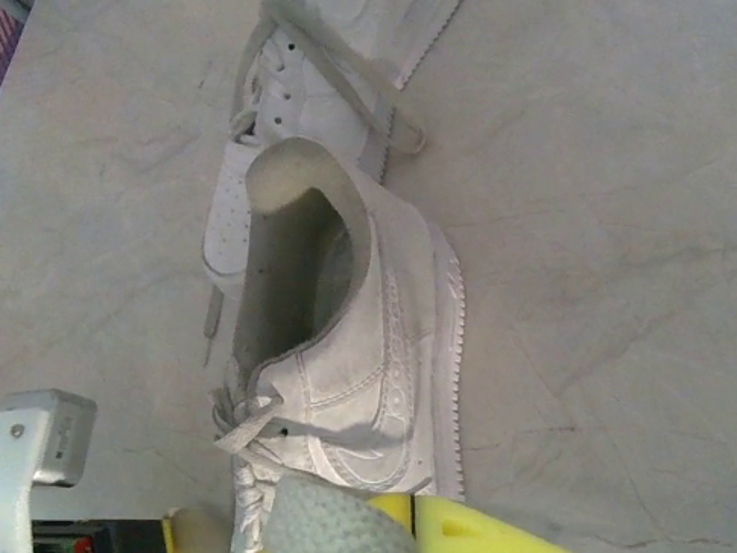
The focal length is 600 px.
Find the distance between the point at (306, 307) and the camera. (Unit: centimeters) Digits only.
28.4
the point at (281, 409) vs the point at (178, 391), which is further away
point at (178, 391)
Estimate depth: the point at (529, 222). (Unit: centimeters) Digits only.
30.8
